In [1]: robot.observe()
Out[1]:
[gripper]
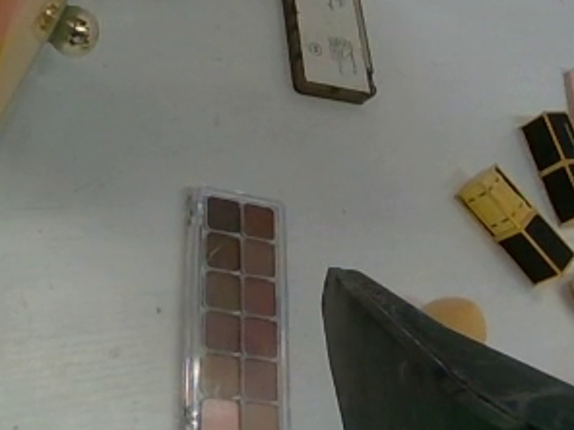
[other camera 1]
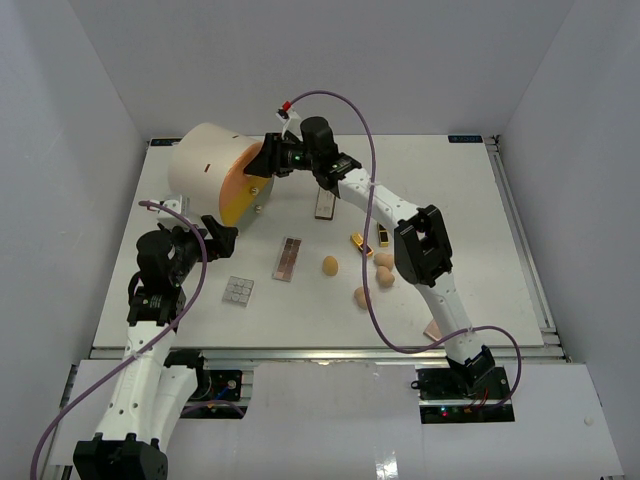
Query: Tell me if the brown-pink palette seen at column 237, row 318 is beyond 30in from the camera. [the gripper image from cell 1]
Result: nope
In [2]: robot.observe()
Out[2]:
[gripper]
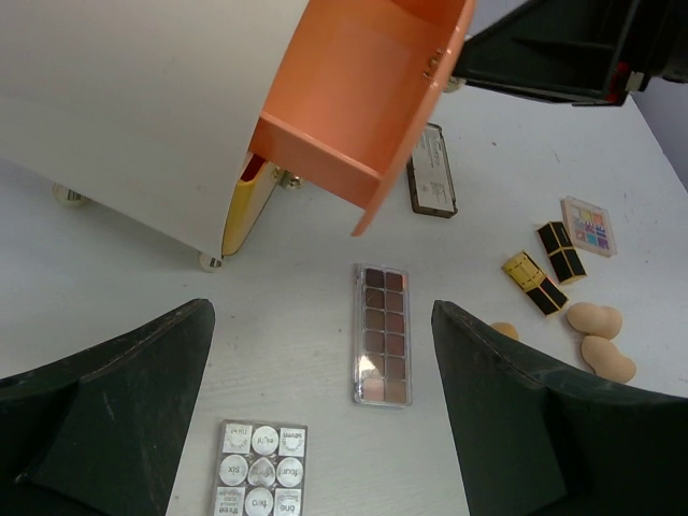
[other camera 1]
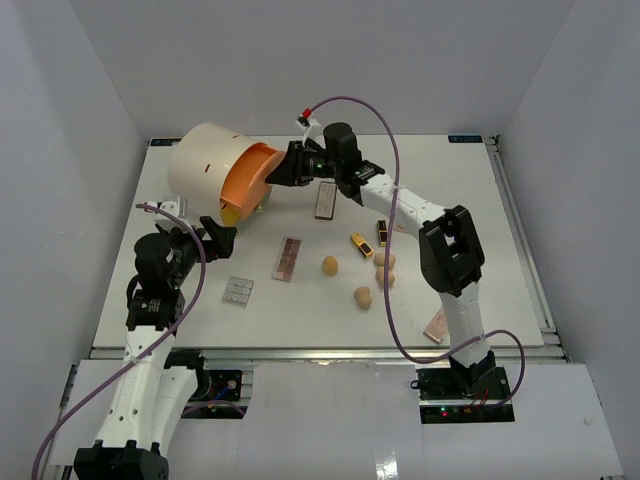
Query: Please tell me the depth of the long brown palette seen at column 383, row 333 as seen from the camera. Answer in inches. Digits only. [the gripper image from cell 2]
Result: 15.3
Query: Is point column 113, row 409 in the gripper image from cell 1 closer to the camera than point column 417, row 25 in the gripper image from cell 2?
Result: nope
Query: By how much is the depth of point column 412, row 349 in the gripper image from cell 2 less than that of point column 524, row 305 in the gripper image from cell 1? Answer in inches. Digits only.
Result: 3.7
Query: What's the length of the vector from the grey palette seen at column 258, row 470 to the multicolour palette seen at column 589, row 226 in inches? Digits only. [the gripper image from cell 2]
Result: 20.1
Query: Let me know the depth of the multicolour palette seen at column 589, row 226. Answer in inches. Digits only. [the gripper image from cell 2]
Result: 22.0
